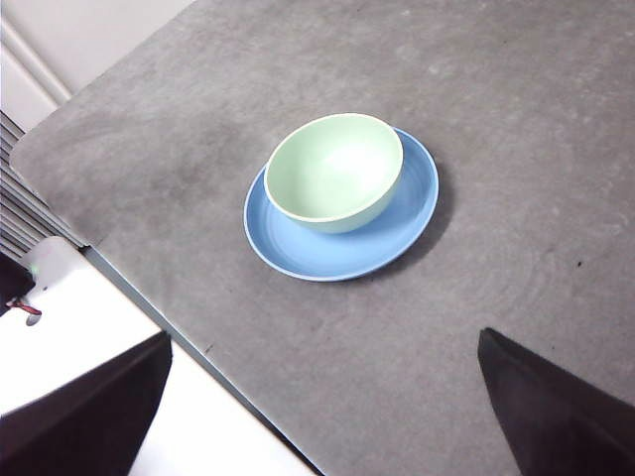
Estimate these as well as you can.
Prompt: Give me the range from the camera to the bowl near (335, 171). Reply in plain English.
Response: The camera is separated from the bowl near (335, 171) by 18.7 inches.

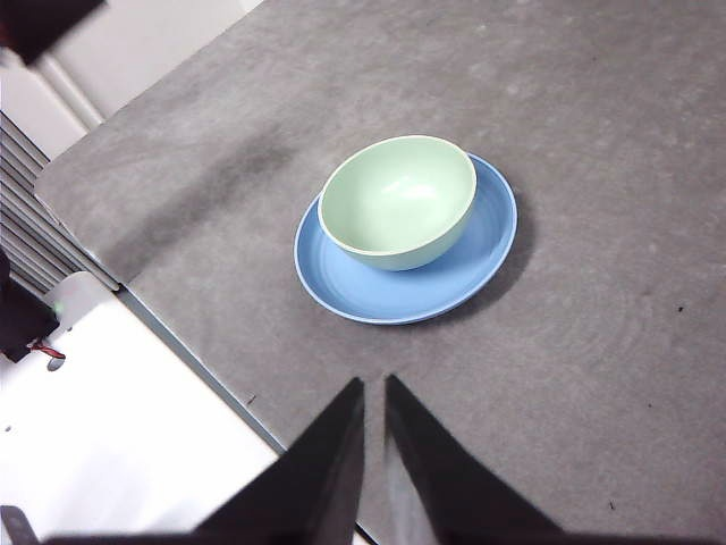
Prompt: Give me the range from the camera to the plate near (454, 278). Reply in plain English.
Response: The camera is separated from the plate near (454, 278) by 16.6 inches.

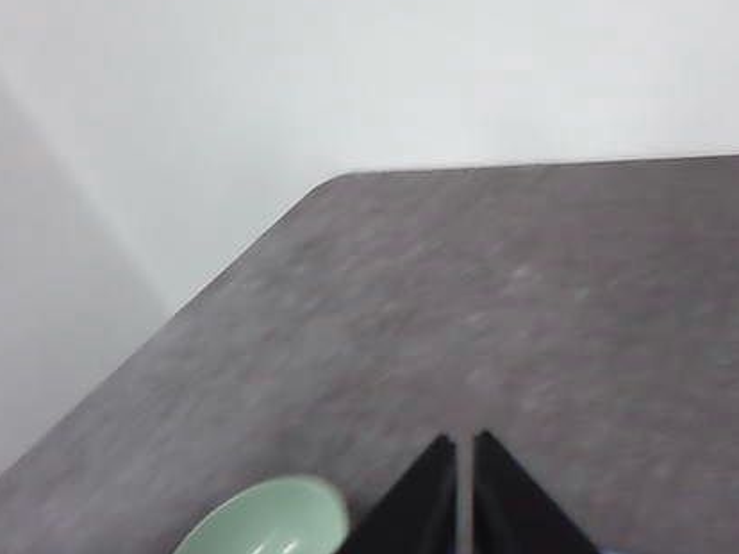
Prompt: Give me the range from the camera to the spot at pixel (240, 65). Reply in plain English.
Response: The camera is separated from the spot at pixel (240, 65) by 42.1 inches.

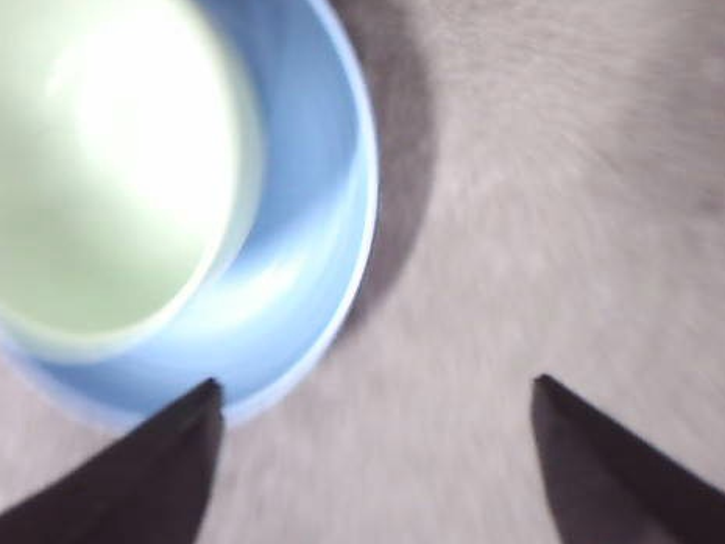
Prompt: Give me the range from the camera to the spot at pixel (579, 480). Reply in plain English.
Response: The camera is separated from the spot at pixel (579, 480) by 3.9 inches.

